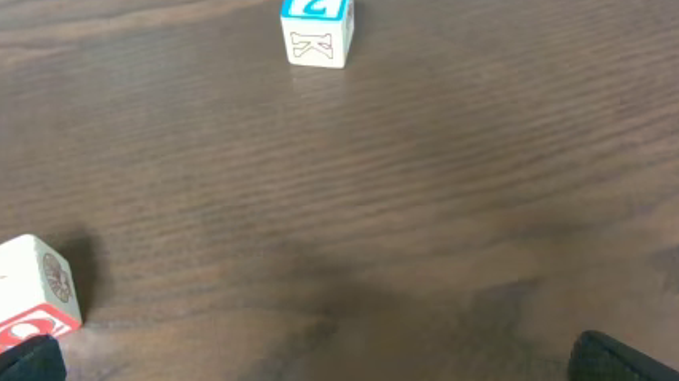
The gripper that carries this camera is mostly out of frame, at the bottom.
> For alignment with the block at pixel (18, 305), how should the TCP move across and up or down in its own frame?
The gripper should go 101mm to the left and 41mm down.
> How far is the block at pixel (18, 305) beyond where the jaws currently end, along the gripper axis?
Estimated 72mm.
